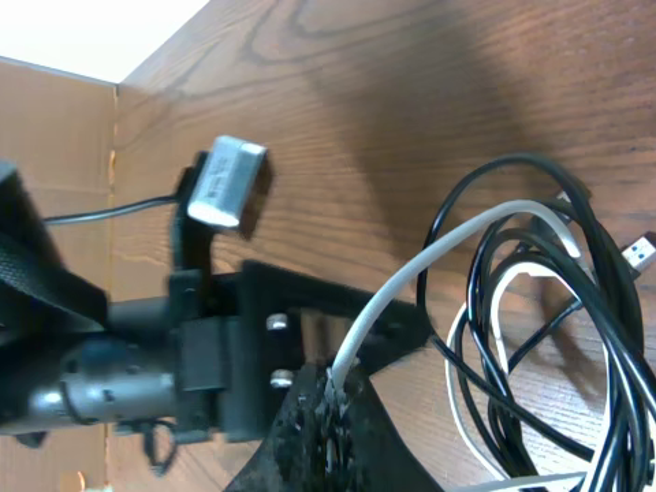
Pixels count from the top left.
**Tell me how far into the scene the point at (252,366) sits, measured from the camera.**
around 16.3 cm

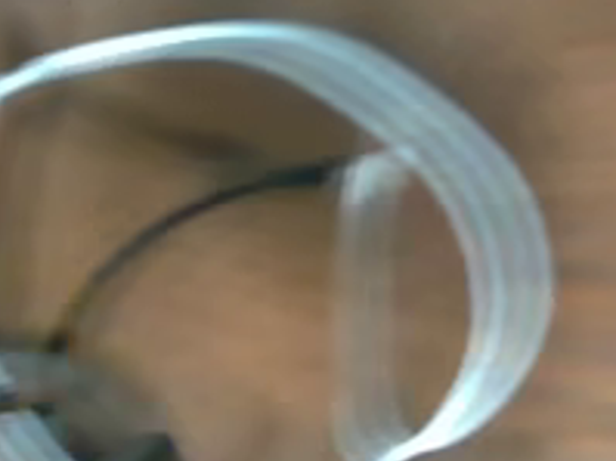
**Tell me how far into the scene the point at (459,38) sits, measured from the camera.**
around 35.4 cm

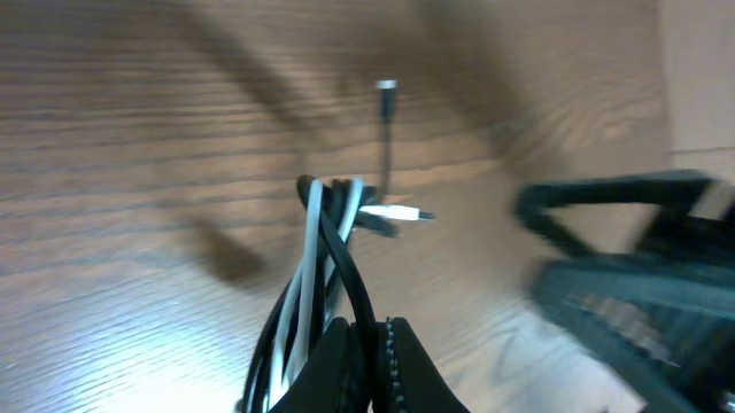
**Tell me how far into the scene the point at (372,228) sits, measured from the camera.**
around 30.1 cm

